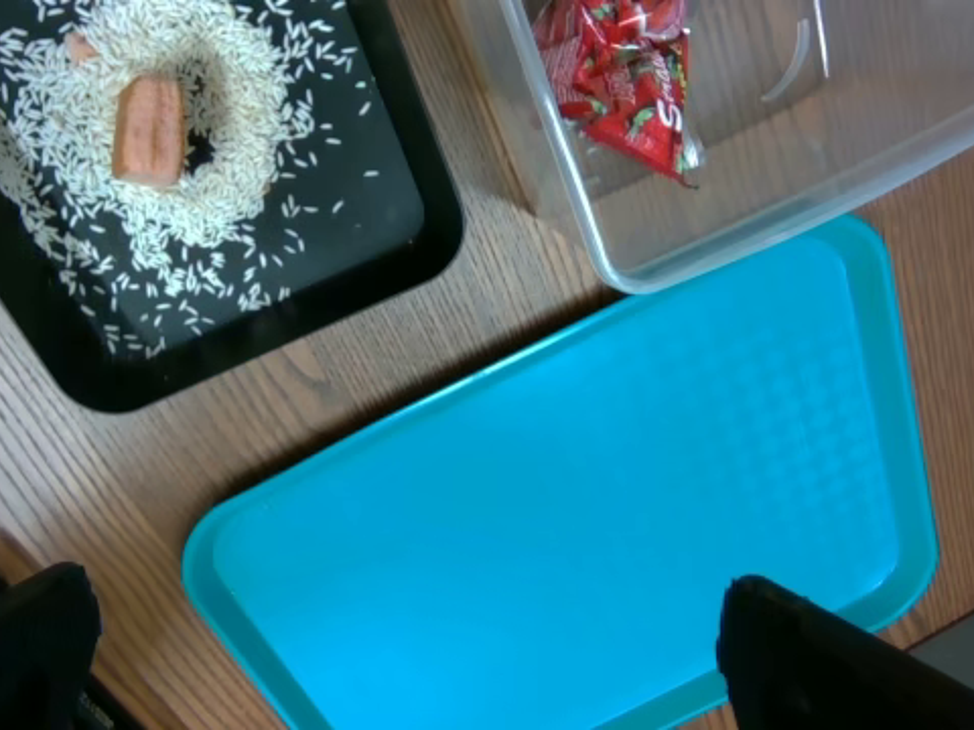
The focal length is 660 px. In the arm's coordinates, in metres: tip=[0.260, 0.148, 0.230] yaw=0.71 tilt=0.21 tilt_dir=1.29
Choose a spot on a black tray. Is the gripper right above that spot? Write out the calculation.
Black tray: at (352, 274)
Spot straight below the gripper: (324, 273)
Error right in the image ≈ 0.014 m
Error up in the image ≈ -0.001 m
Image right, in the arm's axes = (cos(yaw), sin(yaw)) = (cos(0.71), sin(0.71)) = (0.758, 0.652)
Image up, in the arm's axes = (-sin(yaw), cos(yaw)) = (-0.652, 0.758)
Move = error right × image right + error up × image up = 0.014 × (0.758, 0.652) + (-0.001) × (-0.652, 0.758) = (0.011, 0.008) m
Target = tip + move = (0.260, 0.148) + (0.011, 0.008) = (0.271, 0.156) m
Distance to move = √(0.011² + 0.008²) = 0.014 m
Lined up (within 0.02 m)? 0.014 < 0.02, so yes
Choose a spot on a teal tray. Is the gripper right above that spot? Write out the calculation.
Teal tray: at (463, 578)
Spot straight below the gripper: (324, 273)
Error right in the image ≈ 0.075 m
Error up in the image ≈ -0.186 m
Image right, in the arm's axes = (cos(yaw), sin(yaw)) = (cos(0.71), sin(0.71)) = (0.758, 0.652)
Image up, in the arm's axes = (-sin(yaw), cos(yaw)) = (-0.652, 0.758)
Move = error right × image right + error up × image up = 0.075 × (0.758, 0.652) + (-0.186) × (-0.652, 0.758) = (0.178, -0.092) m
Target = tip + move = (0.260, 0.148) + (0.178, -0.092) = (0.438, 0.056) m
Distance to move = √(0.178² + (-0.092)²) = 0.200 m
Lined up (within 0.02 m)? 0.200 ≥ 0.02, so no
